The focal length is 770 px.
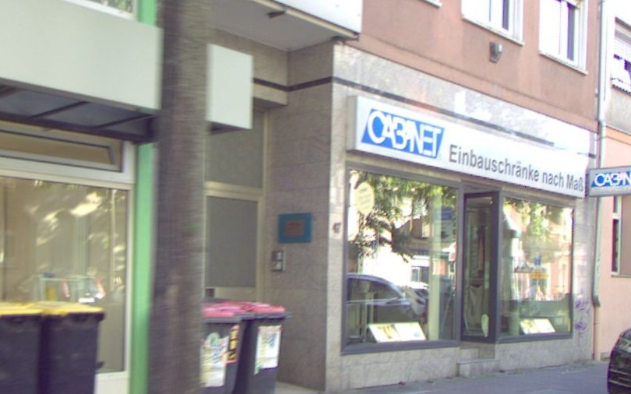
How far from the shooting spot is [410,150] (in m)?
10.7

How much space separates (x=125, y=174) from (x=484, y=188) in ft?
23.9

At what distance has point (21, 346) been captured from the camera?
5.60m

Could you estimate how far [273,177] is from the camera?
10.3 metres

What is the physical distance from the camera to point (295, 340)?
32.2 feet

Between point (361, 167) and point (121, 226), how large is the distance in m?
3.73

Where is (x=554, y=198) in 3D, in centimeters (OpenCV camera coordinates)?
(400, 6, 1422)

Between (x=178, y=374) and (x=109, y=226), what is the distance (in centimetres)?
167

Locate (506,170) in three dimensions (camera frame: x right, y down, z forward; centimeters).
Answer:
(285, -36, 1262)

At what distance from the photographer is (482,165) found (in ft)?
39.7

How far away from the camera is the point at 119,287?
24.3 feet

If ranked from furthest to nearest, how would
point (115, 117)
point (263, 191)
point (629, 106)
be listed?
point (629, 106) > point (263, 191) > point (115, 117)

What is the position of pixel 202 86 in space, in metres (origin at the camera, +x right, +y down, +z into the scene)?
(-0.52, -0.49, 3.58)

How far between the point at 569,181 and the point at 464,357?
3984 mm

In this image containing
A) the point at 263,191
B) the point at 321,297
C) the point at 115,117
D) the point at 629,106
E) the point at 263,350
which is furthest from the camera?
the point at 629,106

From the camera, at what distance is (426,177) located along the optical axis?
442 inches

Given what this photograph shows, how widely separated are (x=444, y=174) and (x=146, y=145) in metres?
5.39

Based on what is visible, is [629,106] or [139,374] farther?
[629,106]

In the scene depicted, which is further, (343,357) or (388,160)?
(388,160)

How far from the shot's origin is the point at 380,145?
10165mm

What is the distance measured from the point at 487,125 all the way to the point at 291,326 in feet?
15.3

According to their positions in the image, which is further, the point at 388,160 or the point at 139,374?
the point at 388,160

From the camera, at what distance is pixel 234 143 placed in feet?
32.9
